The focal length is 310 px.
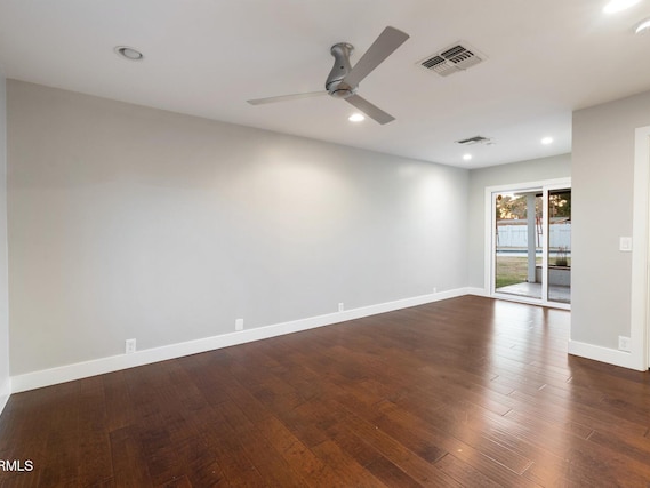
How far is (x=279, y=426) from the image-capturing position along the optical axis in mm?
2156

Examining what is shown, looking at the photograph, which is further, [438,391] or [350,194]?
[350,194]

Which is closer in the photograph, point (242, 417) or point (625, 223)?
point (242, 417)

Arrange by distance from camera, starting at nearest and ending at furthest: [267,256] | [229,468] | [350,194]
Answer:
[229,468], [267,256], [350,194]

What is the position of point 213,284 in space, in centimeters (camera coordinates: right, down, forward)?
(-130, 46, 356)

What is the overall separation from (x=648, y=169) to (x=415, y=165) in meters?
3.19

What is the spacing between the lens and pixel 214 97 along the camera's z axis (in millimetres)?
2982

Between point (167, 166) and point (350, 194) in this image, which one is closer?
point (167, 166)

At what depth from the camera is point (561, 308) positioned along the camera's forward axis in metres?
5.48

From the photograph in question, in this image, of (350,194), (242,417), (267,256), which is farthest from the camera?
(350,194)

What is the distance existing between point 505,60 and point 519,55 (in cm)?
9

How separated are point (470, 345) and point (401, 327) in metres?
0.96

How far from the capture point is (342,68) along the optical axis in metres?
2.11

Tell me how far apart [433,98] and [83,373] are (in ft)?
13.9

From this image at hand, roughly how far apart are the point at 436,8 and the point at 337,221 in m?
3.06

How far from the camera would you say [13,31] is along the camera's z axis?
1983mm

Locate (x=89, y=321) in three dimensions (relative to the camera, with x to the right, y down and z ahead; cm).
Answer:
(-222, 73, 287)

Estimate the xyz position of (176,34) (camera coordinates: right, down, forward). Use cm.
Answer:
(-99, -139, 205)

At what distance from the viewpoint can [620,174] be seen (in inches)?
124

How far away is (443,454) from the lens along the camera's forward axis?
6.16 feet

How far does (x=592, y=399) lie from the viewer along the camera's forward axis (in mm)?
2521

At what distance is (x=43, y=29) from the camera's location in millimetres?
1967

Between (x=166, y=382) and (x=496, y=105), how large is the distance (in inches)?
168
